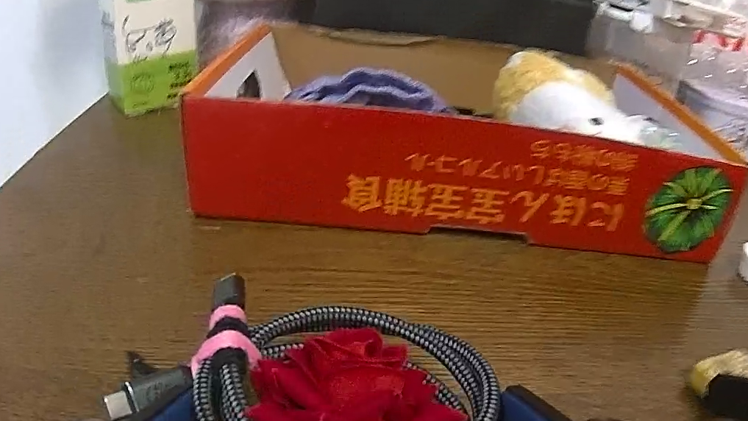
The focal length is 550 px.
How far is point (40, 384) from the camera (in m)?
0.189
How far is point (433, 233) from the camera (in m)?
0.300
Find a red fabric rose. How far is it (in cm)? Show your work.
Location: (343, 401)
Opposite edges: (258, 403), (435, 394)
Size in pixels = √((435 - 258)² + (403 - 394)²) = 177 px
Physical size ≈ 4.6 cm
Depth = focal length · physical size / size in pixels = 550 · 4.6 / 177 = 14.3 cm
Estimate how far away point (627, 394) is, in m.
0.203
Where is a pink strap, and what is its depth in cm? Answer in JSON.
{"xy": [229, 338], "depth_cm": 15.0}
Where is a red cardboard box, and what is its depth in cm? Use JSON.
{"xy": [265, 155], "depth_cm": 27.2}
